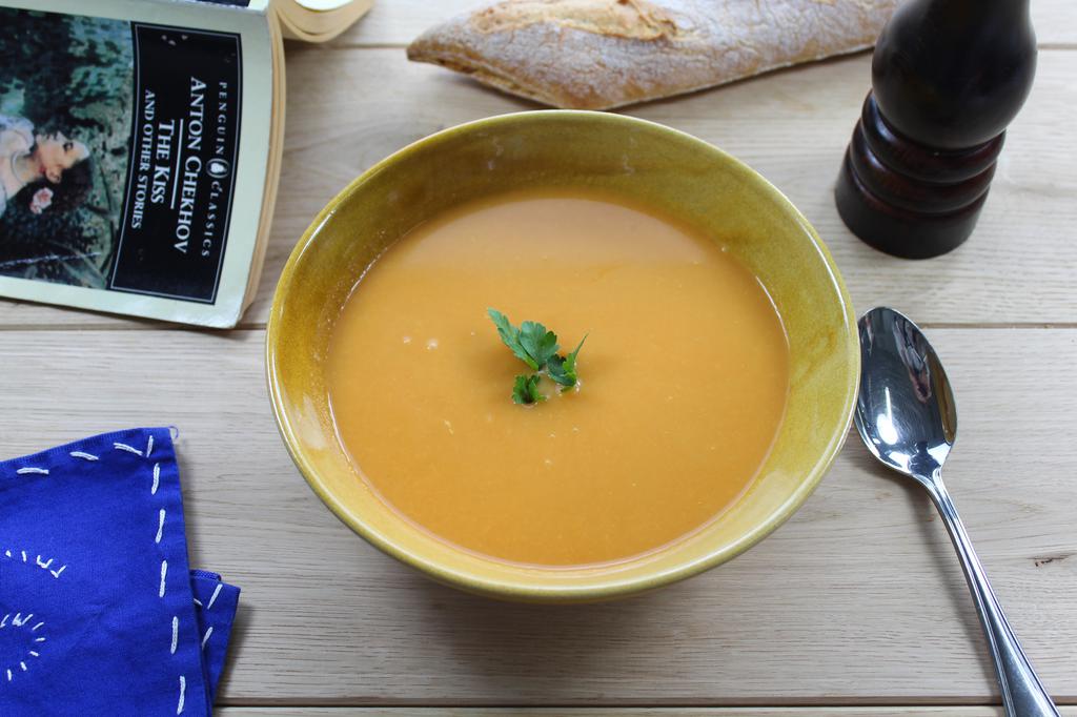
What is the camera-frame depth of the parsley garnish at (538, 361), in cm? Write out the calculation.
Opposite edges: (498, 336), (587, 337)
Actual span across the line of sight ≈ 3.3 cm
Apparent span = √((587 − 498)² + (337 − 336)²) = 89 px
Focal length ≈ 1610 px
Distance from the camera = focal length × actual span ÷ apparent span = 1610 × 3.3 ÷ 89 = 59.7 cm
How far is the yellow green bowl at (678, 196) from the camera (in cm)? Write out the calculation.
Opposite edges: (265, 352), (858, 352)
Actual span across the line of sight ≈ 22.2 cm
Apparent span = 858 − 265 = 593 px
Distance from the camera = focal length × actual span ÷ apparent span = 1610 × 22.2 ÷ 593 = 60.3 cm
